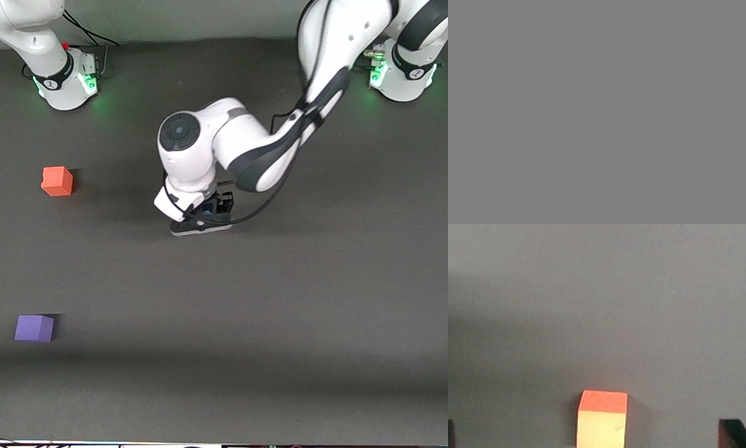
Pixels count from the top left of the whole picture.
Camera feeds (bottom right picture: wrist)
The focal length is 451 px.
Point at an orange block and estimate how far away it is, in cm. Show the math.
Pixel: (602, 424)
Edge pixels: (577, 422), (625, 426)
Apparent span = √((625 - 577)² + (426 - 422)²) = 48 px
Real span ≈ 6.1 cm
Distance from the camera = focal length × real span / apparent span = 451 × 6.1 / 48 = 57.3 cm
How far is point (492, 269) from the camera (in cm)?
59.8
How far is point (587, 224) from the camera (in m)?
0.581
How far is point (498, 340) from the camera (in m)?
0.615
